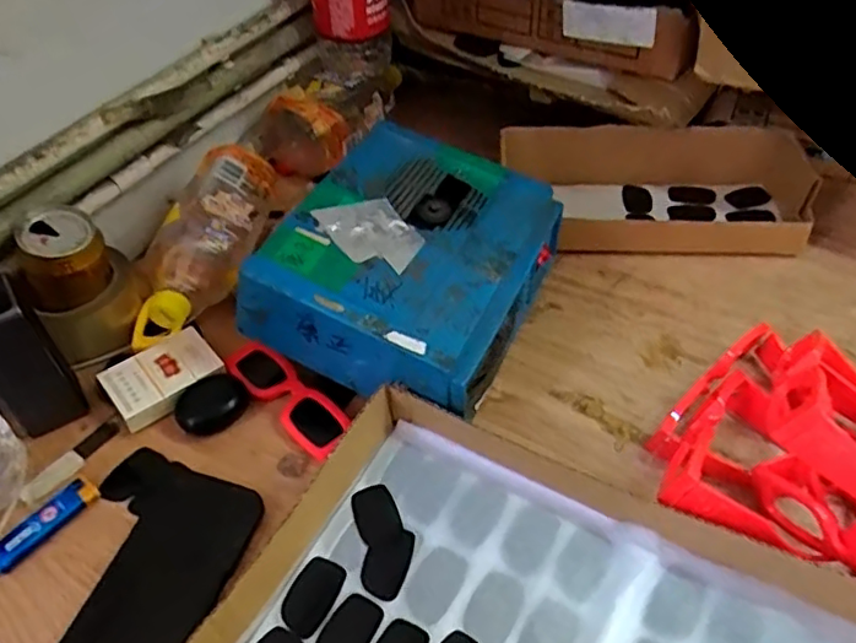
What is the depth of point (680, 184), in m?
0.677
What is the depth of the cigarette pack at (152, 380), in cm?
58.2
